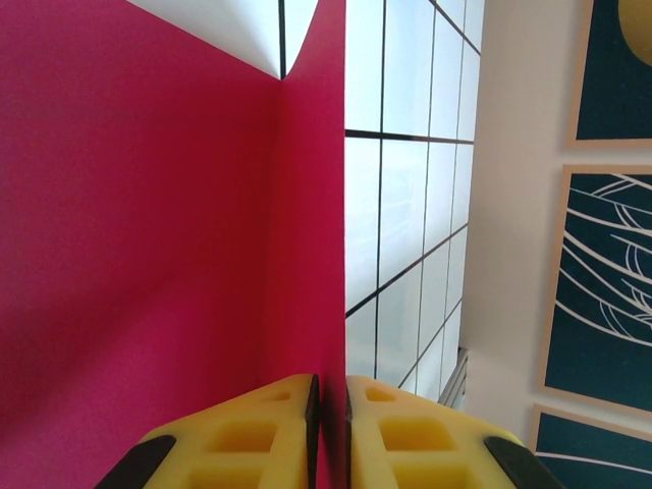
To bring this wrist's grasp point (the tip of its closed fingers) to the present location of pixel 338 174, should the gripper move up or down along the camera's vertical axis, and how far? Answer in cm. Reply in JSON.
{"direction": "up", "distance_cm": 4.8}

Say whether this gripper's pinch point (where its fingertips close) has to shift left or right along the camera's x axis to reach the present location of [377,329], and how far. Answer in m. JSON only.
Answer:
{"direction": "right", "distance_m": 0.035}

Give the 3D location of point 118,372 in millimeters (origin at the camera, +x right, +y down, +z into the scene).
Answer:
(-56, 34, 109)

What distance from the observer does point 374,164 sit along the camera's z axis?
0.241m

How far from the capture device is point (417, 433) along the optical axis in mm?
72

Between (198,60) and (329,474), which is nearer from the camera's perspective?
(329,474)

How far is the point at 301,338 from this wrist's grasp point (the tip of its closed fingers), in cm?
2.4

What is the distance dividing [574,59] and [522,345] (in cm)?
38.0

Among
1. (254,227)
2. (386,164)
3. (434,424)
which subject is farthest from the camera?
(386,164)

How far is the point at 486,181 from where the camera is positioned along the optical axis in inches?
21.48

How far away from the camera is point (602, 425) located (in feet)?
1.799

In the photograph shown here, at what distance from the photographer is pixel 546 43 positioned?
0.482m

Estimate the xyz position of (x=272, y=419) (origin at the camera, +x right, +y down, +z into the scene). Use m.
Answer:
(-0.009, 0.030, 0.071)

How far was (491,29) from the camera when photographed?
501 mm

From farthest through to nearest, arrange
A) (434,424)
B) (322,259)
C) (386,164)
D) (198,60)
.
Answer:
1. (386,164)
2. (198,60)
3. (322,259)
4. (434,424)

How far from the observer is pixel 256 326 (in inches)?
6.25

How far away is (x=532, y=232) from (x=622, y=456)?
33.0cm

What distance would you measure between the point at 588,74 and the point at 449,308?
321 millimetres

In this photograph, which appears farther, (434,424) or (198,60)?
(198,60)

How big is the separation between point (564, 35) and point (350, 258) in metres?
0.448

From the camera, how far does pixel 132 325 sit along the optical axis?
11.2cm

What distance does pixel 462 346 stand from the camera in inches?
24.43

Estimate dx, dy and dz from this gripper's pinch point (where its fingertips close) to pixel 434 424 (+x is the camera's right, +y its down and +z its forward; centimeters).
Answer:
(1.8, -0.3, -2.3)

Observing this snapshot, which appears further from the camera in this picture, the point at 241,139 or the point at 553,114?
the point at 553,114

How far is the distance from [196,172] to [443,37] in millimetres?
293

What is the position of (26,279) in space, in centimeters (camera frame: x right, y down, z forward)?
(-6.5, 0.7, 8.7)

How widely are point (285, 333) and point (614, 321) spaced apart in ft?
1.791
